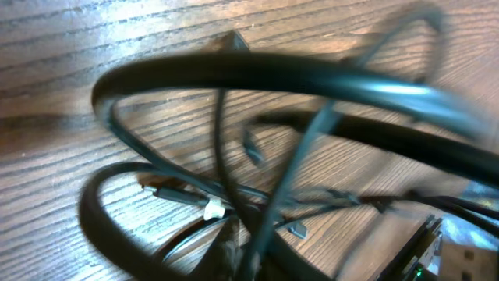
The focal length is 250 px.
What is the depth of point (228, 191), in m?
0.155
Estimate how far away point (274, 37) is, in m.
0.150
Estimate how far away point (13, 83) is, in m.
0.087
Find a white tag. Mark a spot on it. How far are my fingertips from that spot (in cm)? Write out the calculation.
Where the fingertips would meet: at (247, 230), depth ≈ 9.5 cm
White tag: at (214, 209), depth ≈ 15.5 cm
Forward = object depth - fingertip depth = 15.5 - 9.5 = 6.0 cm
Right of the fingertips ≈ -2.1 cm
Down from the fingertips ≈ 0.8 cm
Total distance = √(forward² + right² + down²) = √(6.0² + (-2.1)² + 0.8²) = 6.4 cm
